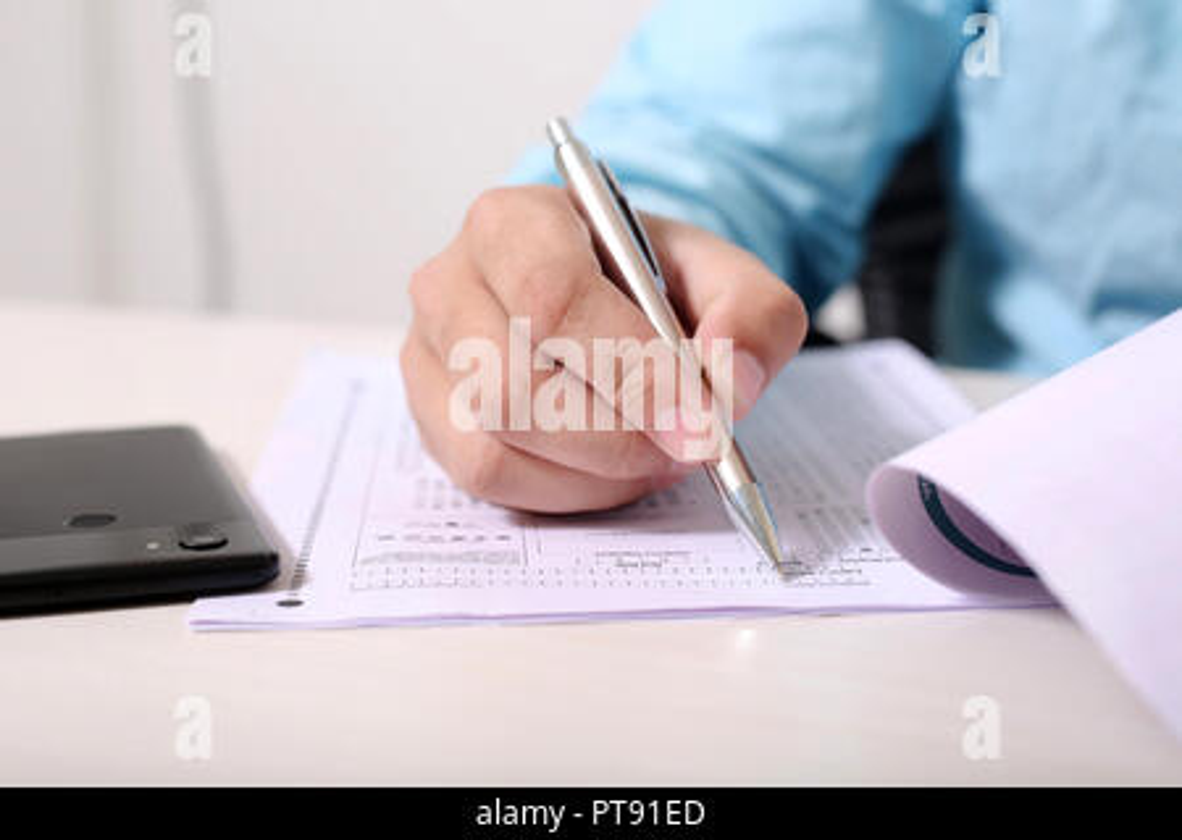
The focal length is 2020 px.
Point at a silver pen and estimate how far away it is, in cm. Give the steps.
Position in the image: (657, 313)
Endpoints: (558, 119), (778, 565)
Apparent size = √((778 - 558)² + (565 - 119)²) = 497 px
Actual size ≈ 12.6 cm
Depth = focal length · actual size / apparent size = 2020 · 12.6 / 497 = 51.2 cm
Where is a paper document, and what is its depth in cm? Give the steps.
Position in the image: (587, 563)
Endpoints: (200, 602), (1044, 594)
Apparent size = √((1044 - 200)² + (602 - 594)²) = 844 px
Actual size ≈ 20.7 cm
Depth = focal length · actual size / apparent size = 2020 · 20.7 / 844 = 49.5 cm
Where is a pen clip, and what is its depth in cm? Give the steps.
Position in the image: (634, 224)
Endpoints: (600, 161), (663, 292)
Apparent size = √((663 - 600)² + (292 - 161)²) = 145 px
Actual size ≈ 3.7 cm
Depth = focal length · actual size / apparent size = 2020 · 3.7 / 145 = 51.5 cm
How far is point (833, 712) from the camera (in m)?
0.418
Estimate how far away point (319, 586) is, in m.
0.461
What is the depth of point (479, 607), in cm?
45.1
